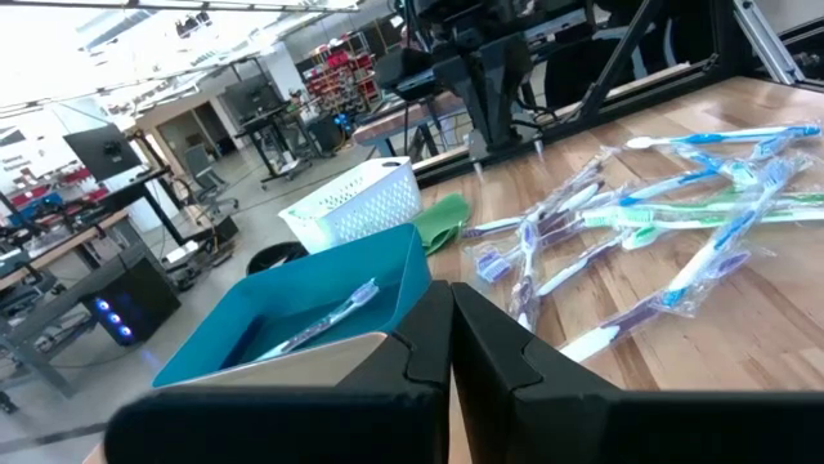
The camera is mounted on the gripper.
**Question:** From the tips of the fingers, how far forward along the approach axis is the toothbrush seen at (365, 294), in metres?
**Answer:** Close to 0.333 m.

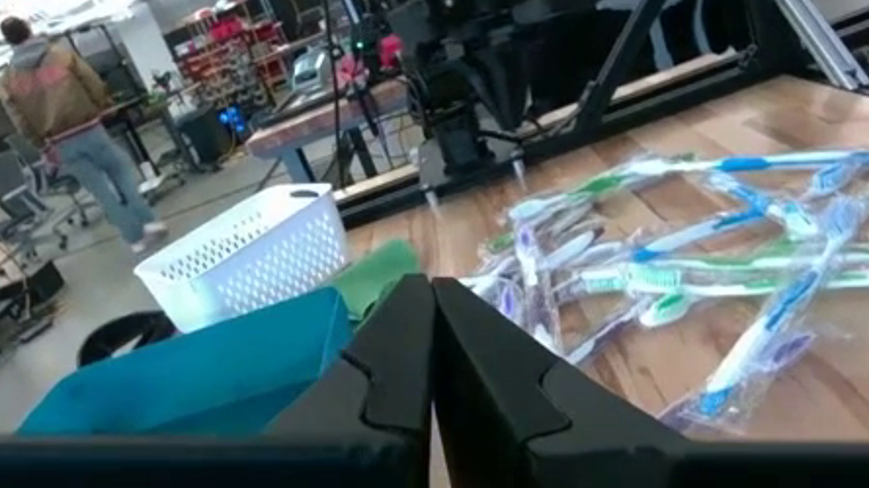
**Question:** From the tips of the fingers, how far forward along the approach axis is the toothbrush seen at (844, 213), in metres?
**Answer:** Close to 0.266 m.

